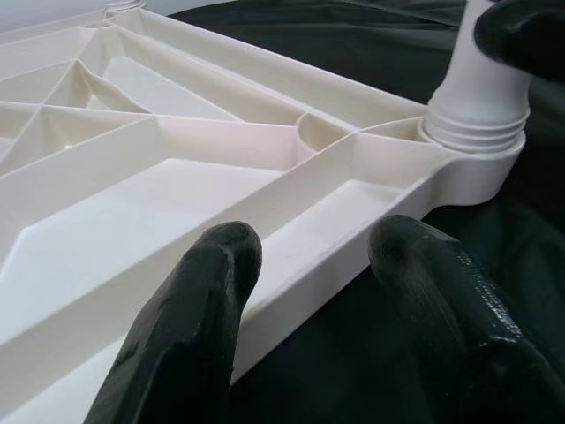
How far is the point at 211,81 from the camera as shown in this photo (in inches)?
10.63

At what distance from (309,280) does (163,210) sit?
4.06 inches

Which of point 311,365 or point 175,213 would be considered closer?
point 311,365

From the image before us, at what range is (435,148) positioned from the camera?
0.167m

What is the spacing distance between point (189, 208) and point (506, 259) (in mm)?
157

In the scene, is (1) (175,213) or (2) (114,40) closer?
(1) (175,213)

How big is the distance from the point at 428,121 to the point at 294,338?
121 millimetres

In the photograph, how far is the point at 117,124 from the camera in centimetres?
22.1

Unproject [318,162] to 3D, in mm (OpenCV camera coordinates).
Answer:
(16, -24, 176)

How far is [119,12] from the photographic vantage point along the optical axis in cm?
38.4

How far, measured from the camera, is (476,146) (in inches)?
6.47

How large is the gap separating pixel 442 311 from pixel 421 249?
16mm

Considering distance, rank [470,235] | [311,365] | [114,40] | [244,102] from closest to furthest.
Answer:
[311,365]
[470,235]
[244,102]
[114,40]

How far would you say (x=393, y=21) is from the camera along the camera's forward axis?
408 millimetres

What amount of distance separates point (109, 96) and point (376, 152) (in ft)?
0.682

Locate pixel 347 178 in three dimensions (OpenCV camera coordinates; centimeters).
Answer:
(3.3, -1.8, 19.5)

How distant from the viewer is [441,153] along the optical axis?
6.58 inches

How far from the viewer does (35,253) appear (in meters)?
0.178

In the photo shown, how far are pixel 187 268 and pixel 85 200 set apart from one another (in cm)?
16.4

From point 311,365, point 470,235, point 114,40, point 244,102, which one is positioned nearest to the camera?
point 311,365

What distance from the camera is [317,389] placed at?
0.402 ft

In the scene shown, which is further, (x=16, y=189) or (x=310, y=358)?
(x=16, y=189)

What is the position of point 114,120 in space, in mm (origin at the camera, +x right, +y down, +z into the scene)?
(-106, -56, 220)
